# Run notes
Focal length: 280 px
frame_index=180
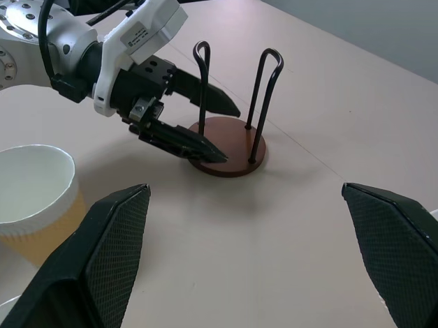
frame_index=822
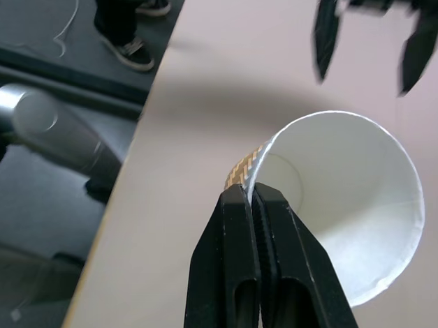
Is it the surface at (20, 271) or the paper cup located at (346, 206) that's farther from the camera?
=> The surface at (20, 271).
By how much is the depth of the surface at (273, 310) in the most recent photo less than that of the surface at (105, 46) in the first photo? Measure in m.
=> 0.141 metres.
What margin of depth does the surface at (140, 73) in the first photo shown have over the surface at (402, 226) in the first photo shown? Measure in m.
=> 0.166 metres.
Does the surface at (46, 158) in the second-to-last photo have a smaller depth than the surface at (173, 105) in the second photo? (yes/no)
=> Yes.
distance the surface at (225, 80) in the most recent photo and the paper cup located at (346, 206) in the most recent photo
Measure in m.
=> 0.303 metres.
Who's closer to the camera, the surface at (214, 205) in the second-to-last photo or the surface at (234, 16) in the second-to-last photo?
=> The surface at (214, 205) in the second-to-last photo.
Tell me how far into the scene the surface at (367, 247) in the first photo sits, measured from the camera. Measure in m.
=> 0.087 metres.
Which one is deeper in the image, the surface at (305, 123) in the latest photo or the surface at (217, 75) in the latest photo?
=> The surface at (217, 75) in the latest photo.
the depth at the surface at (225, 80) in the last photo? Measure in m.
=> 0.391 metres.
